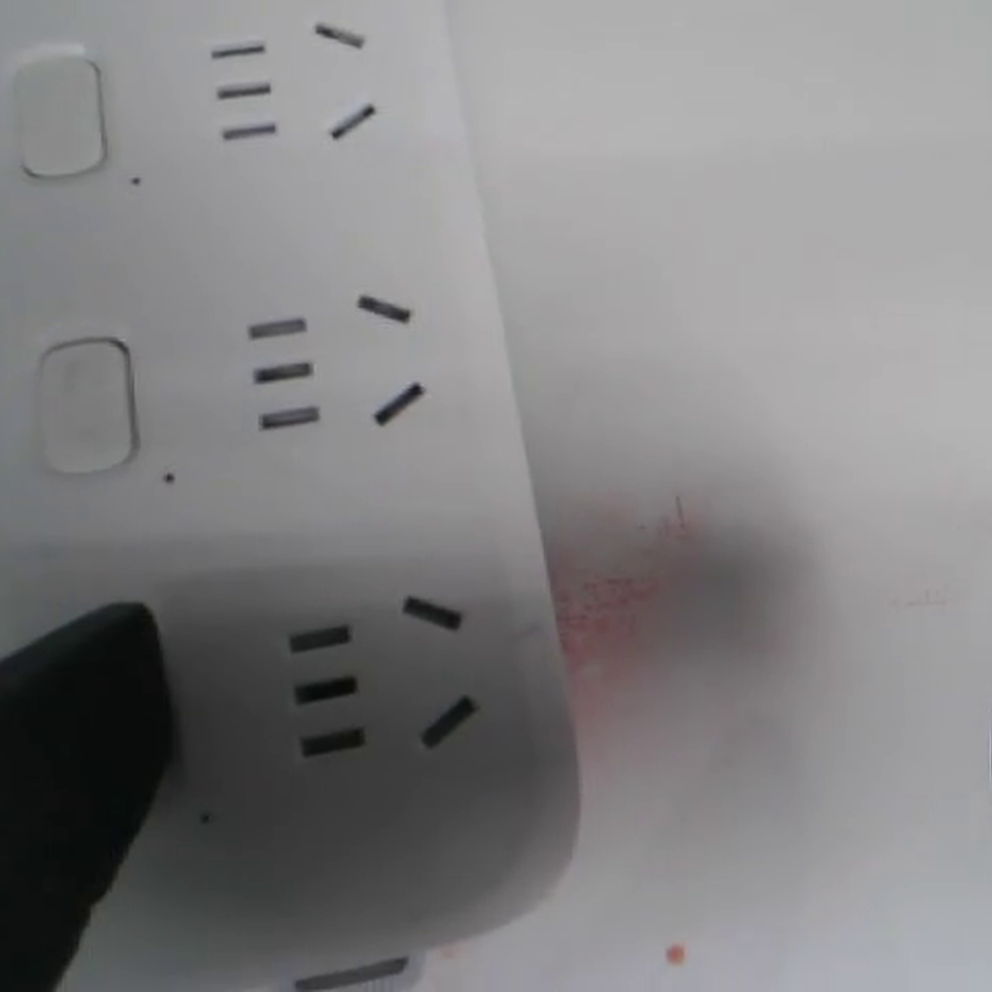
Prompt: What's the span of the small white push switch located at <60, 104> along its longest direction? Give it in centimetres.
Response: The longest side of the small white push switch located at <60, 104> is approximately 1.7 cm.

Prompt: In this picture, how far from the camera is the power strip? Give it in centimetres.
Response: In camera coordinates, the power strip has a depth of 13.0 cm.

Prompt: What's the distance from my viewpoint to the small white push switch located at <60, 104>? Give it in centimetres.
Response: The camera sees the small white push switch located at <60, 104> at a depth of 13.6 cm.

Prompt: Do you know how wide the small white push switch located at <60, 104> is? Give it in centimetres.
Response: The physical width of the small white push switch located at <60, 104> comes out to 1.1 cm.

